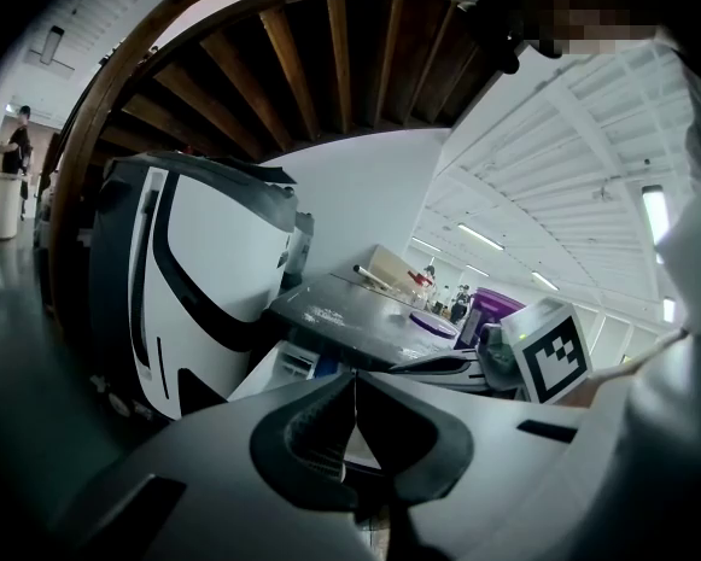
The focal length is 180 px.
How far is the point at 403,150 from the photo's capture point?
145.6 centimetres

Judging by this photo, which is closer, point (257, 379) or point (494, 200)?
point (257, 379)

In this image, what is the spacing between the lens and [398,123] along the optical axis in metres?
1.334

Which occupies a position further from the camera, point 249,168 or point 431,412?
point 249,168

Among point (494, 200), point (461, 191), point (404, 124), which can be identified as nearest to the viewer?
point (404, 124)

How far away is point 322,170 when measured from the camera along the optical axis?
4.848 ft

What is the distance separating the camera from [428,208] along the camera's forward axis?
381.5cm

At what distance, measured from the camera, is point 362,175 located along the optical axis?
4.924 feet

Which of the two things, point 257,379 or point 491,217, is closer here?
point 257,379

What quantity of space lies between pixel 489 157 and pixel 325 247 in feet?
6.988

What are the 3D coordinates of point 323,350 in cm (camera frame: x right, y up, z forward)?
(-3.9, -10.2, 25.4)

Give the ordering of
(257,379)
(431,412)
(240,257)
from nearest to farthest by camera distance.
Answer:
1. (431,412)
2. (257,379)
3. (240,257)

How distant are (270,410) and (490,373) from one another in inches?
6.46

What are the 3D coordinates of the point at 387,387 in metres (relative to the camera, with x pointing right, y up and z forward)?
(0.019, -0.055, 0.084)

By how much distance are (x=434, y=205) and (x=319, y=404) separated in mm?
4267

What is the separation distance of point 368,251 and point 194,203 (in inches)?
56.36

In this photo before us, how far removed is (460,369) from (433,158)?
1980 mm

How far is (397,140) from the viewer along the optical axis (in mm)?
1429

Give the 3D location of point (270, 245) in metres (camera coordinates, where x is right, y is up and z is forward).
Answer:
(-0.222, 0.098, 0.485)

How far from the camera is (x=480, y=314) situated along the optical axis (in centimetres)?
35.7

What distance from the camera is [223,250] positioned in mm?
382

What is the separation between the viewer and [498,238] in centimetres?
337.9

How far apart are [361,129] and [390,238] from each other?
103.0cm
